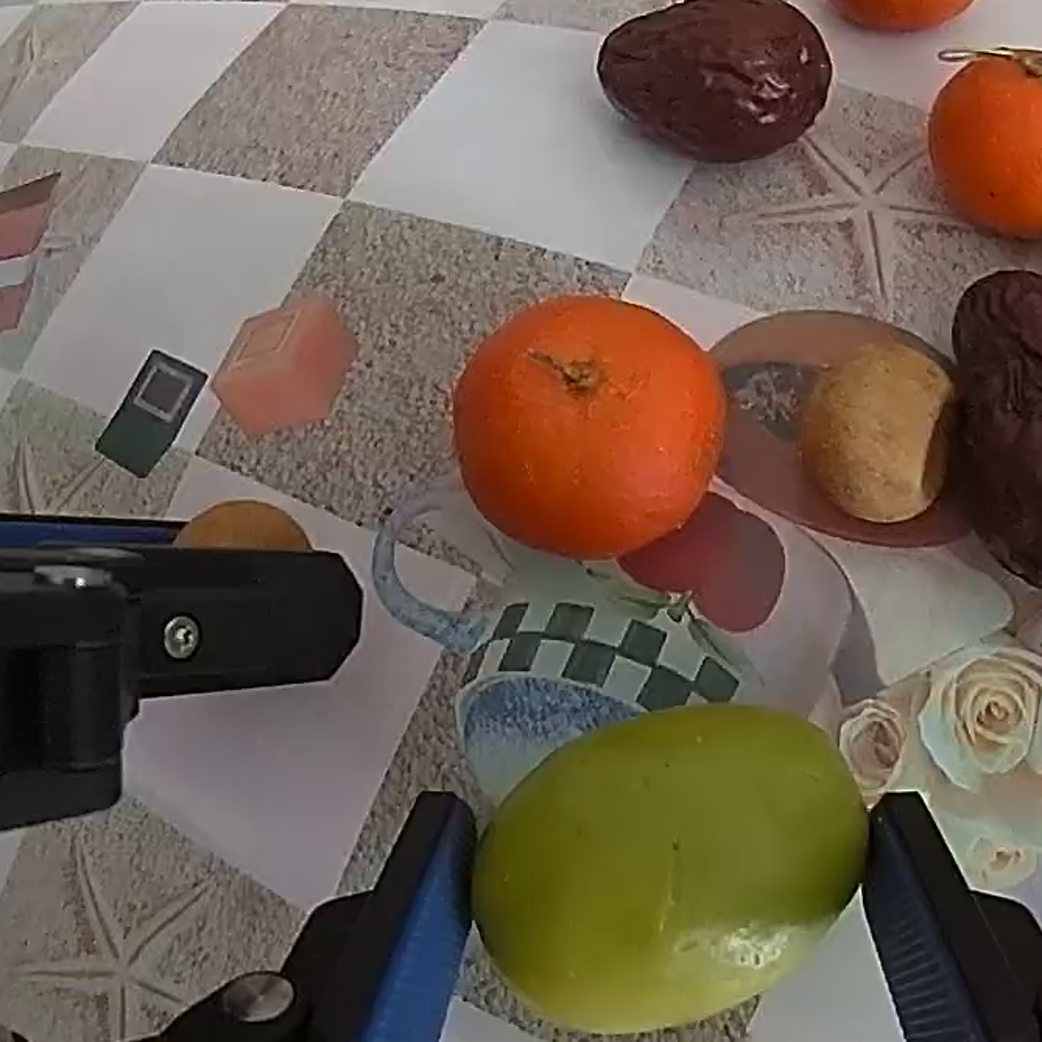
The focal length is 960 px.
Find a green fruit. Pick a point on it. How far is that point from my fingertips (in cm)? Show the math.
Where the fingertips would meet: at (668, 834), depth: about 12.9 cm
Green fruit: at (668, 860), depth: about 9.8 cm
Forward = object depth - fingertip depth = 9.8 - 12.9 = -3.1 cm
Right of the fingertips: about 0.0 cm
Down from the fingertips: about -0.6 cm
Distance = sqrt(forward^2 + right^2 + down^2) = sqrt((-3.1)^2 + 0.0^2 + (-0.6)^2) = 3.2 cm
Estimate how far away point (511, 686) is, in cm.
14.3
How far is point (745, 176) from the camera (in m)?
0.17
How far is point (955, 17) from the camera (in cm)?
17.4
